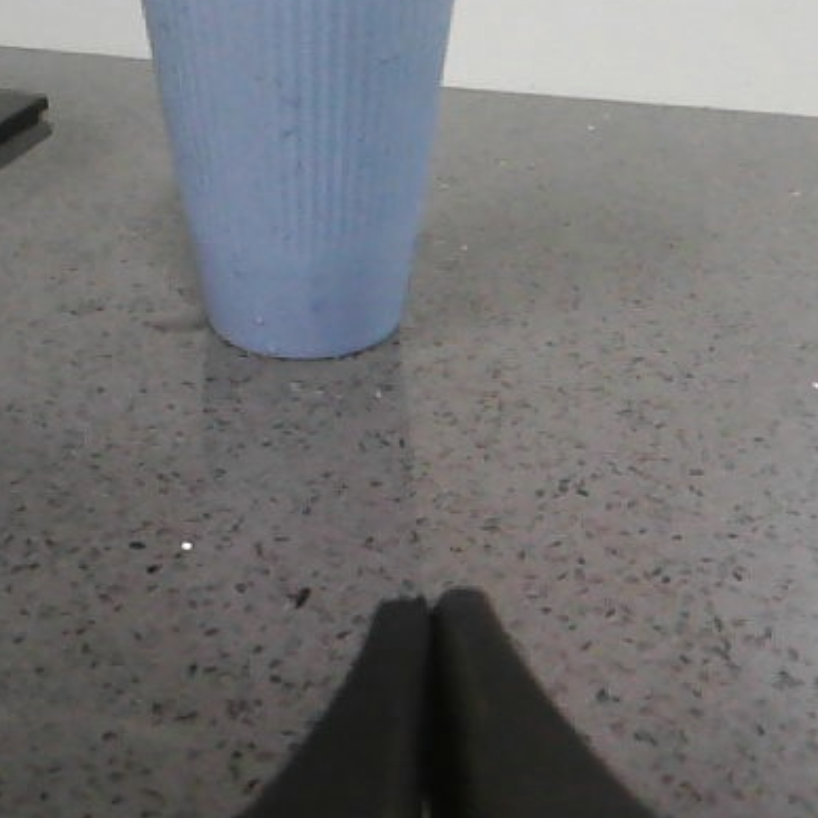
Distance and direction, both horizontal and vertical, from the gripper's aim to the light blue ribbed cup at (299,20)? Left: 2.9 cm and up: 6.7 cm
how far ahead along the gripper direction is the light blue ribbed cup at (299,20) Around 13.6 cm
